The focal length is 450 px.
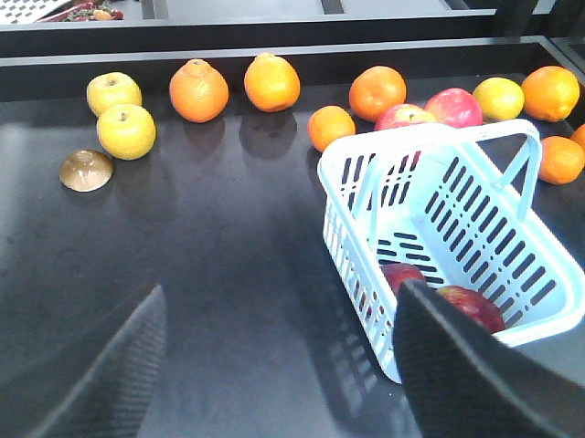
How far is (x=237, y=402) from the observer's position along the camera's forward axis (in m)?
0.466

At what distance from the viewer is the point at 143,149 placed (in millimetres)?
661

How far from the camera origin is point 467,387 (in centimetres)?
8.0

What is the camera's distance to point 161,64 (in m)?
0.748

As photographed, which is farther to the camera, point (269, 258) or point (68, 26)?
point (68, 26)

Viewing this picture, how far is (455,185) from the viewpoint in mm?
585

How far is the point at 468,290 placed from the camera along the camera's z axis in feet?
1.609

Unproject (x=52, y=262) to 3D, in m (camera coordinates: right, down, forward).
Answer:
(-0.279, 0.077, 0.555)

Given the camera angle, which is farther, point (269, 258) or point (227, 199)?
point (227, 199)

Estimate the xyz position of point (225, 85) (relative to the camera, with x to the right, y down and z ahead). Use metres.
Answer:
(-0.091, -0.185, 0.731)

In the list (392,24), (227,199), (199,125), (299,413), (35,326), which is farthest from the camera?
(392,24)

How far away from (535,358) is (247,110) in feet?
1.795

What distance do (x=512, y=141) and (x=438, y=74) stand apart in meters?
0.200

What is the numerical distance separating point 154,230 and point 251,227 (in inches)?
5.03

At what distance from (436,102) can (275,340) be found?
17.22 inches

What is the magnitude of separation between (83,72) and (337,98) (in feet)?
1.411

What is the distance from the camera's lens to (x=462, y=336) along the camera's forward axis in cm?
8.6

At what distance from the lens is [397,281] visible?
1.574ft

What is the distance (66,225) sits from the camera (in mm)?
592

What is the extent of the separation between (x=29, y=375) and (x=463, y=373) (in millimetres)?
76

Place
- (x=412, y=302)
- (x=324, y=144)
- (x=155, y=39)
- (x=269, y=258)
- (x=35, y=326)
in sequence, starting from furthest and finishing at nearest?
(x=155, y=39)
(x=324, y=144)
(x=269, y=258)
(x=35, y=326)
(x=412, y=302)

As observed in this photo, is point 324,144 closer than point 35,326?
No

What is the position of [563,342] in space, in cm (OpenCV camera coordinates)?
(33.0, 16.8, 53.2)
